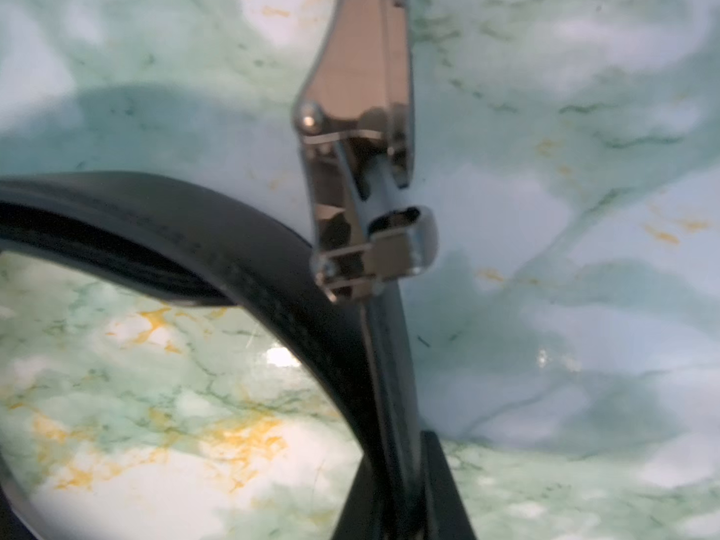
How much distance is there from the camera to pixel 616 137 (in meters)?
0.072

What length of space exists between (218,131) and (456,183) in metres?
0.066

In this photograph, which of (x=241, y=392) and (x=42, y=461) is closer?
(x=241, y=392)

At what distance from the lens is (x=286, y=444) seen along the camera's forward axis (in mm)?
119

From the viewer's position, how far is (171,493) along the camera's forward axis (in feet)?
0.445

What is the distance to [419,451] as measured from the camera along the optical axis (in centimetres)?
7.2

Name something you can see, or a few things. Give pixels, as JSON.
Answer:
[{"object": "strap", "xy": [211, 231]}, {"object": "metal buckle", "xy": [364, 151]}]

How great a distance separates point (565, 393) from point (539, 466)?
2.5cm

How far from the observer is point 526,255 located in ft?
0.276

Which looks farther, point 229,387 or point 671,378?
point 229,387

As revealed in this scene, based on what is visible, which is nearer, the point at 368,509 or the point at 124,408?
the point at 368,509

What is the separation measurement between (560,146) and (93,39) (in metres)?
0.126

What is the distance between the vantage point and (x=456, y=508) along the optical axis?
6.4cm

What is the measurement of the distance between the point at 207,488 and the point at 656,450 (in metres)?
0.151

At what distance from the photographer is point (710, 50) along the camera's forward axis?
0.209 feet

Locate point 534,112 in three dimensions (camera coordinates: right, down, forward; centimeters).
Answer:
(4.2, -3.5, 7.5)

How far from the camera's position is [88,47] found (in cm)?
9.7

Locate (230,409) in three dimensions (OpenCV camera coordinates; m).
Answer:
(-0.043, 0.045, 0.120)
